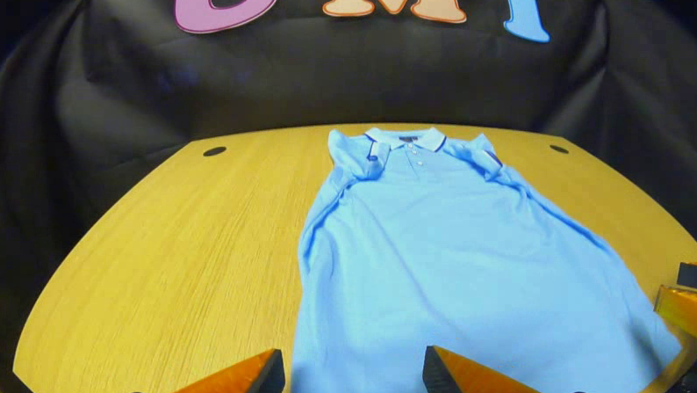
* **the surface at (552,134) depth (from camera):** 68.3 cm
* **the surface at (407,124) camera depth:** 65.8 cm
* **real distance the surface at (278,68) to the surface at (338,58):** 13.3 cm
* **estimated depth of the surface at (278,68):** 56.2 cm
